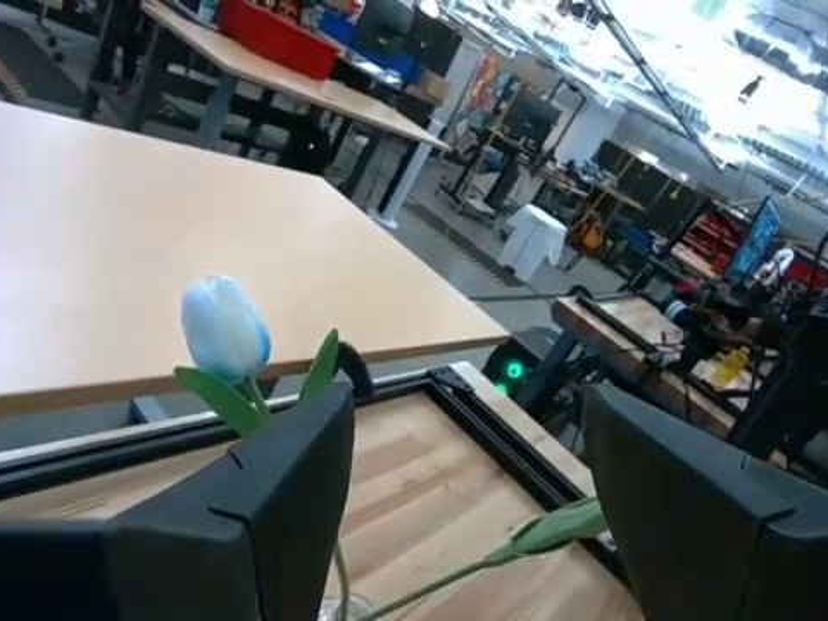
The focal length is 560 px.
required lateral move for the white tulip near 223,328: left
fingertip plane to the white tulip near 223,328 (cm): 11.6
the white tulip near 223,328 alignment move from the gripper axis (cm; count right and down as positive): [-9.3, 2.8]
